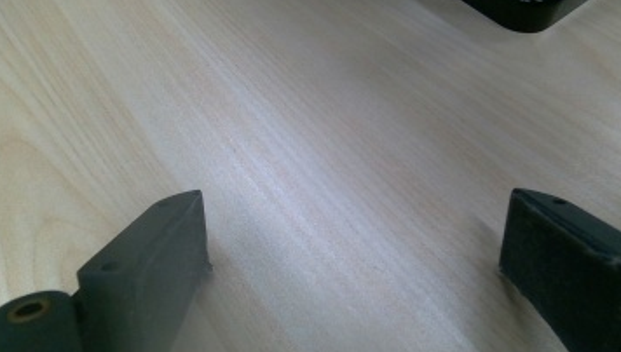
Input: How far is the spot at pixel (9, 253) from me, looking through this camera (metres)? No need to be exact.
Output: Roughly 0.11 m from the viewpoint.
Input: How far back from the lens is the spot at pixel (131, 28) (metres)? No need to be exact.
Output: Roughly 0.15 m.
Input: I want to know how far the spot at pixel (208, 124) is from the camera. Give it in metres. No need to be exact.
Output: 0.13 m, roughly.
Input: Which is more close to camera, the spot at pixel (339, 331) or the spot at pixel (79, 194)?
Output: The closer one is the spot at pixel (339, 331).
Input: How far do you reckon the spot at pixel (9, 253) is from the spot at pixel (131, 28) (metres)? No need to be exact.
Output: Close to 0.09 m.
